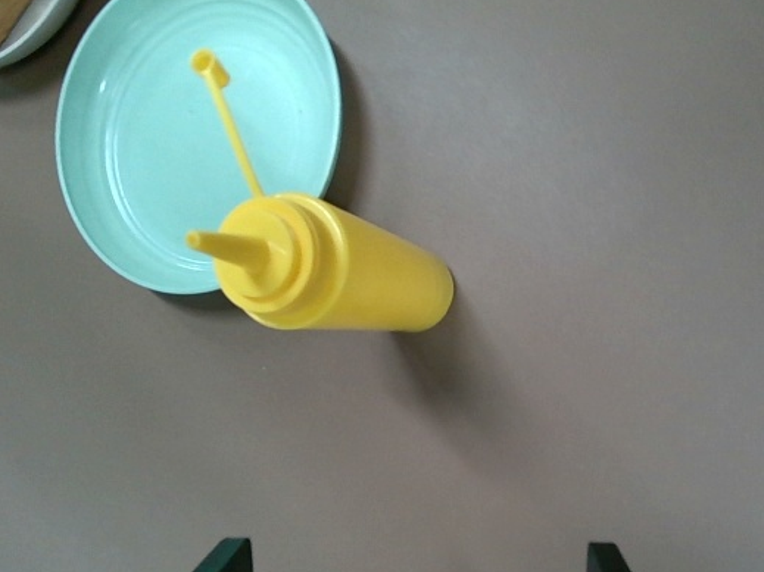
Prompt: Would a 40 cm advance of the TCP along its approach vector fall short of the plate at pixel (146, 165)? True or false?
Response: false

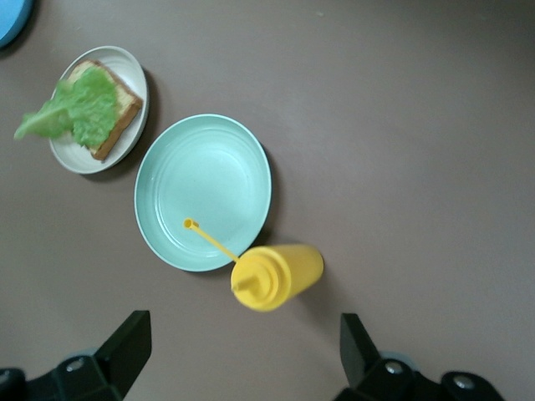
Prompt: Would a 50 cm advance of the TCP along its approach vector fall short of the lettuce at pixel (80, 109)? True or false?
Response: false

